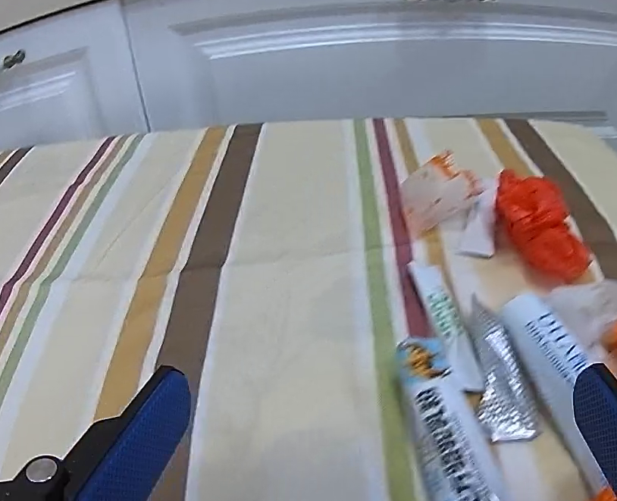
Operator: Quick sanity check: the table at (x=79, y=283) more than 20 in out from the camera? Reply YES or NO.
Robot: NO
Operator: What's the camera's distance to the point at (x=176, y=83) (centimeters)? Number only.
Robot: 55.2
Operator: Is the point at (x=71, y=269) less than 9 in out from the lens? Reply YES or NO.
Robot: NO
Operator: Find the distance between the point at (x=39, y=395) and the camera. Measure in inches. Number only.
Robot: 9.8
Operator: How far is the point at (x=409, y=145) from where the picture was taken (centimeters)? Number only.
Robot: 42.7
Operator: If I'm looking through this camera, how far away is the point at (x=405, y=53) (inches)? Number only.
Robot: 21.4
